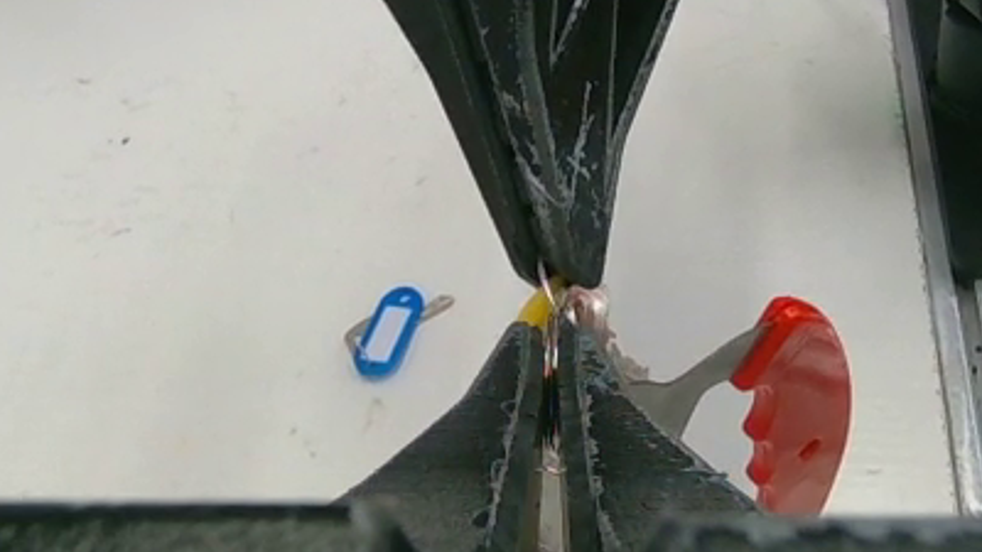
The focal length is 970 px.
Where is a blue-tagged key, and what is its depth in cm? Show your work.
Location: (389, 334)
Edge pixels: (357, 371), (421, 291)
Apparent span = √((421 - 357)² + (371 - 291)²) = 102 px
Actual span ≈ 4.7 cm
Depth = focal length × actual span / apparent span = 970 × 4.7 / 102 = 44.7 cm
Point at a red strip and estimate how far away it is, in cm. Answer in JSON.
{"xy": [791, 401], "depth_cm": 20.2}
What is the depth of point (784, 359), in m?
0.192
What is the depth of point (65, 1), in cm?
68.6
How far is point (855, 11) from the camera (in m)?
0.502
